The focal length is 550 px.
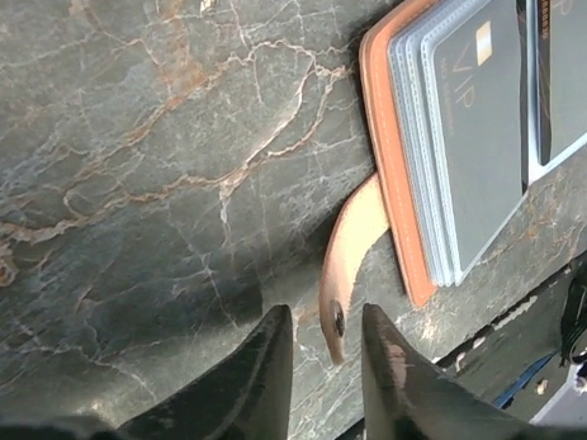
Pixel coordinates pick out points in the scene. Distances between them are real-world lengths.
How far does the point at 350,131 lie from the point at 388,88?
15 mm

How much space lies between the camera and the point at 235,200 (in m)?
0.13

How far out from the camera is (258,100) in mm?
129

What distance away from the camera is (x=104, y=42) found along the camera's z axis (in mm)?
102

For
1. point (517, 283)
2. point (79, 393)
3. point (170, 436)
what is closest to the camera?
point (170, 436)

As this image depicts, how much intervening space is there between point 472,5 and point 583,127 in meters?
0.11

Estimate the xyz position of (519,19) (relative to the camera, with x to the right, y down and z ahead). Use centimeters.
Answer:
(7.1, -6.3, 17.1)

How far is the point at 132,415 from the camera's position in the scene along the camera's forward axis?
13.1cm

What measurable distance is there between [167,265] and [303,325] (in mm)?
55

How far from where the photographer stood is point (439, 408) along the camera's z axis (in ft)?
0.25

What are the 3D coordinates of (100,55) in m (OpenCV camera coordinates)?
(-0.034, -0.029, 0.102)

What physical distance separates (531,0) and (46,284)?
0.546ft

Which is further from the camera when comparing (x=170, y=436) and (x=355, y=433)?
(x=355, y=433)

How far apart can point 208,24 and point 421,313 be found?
5.61 inches

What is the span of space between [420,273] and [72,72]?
131mm

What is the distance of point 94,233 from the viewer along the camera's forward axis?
112 millimetres

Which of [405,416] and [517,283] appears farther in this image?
[517,283]

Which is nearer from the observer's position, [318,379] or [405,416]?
[405,416]

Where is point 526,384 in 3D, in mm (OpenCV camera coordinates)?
(144, 102, 324)

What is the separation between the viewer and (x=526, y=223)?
259mm

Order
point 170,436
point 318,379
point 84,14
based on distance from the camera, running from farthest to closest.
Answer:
point 318,379 > point 84,14 > point 170,436

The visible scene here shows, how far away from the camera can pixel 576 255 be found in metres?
0.33

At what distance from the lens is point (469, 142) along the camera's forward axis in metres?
0.17
